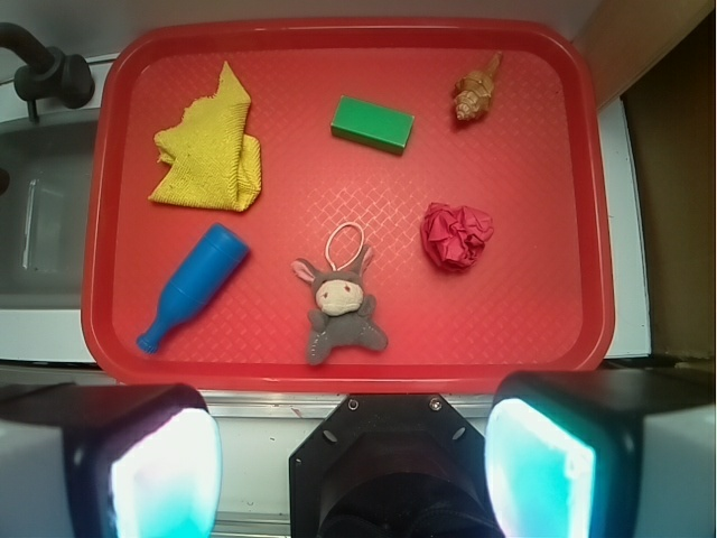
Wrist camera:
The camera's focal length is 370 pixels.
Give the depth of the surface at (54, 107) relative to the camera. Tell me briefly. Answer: Approximately 34.2 centimeters.
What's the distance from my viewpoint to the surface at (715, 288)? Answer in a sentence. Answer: I'd say 24.1 centimeters.
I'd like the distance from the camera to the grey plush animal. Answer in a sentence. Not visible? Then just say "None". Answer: I'd estimate 28.5 centimeters.
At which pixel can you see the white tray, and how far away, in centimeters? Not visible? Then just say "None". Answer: None
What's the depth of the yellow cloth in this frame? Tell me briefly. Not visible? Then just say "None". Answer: Looks like 31.0 centimeters.
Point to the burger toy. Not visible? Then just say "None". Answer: None
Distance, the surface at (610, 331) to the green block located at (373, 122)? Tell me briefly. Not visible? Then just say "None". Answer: Roughly 25.9 centimeters in a straight line.
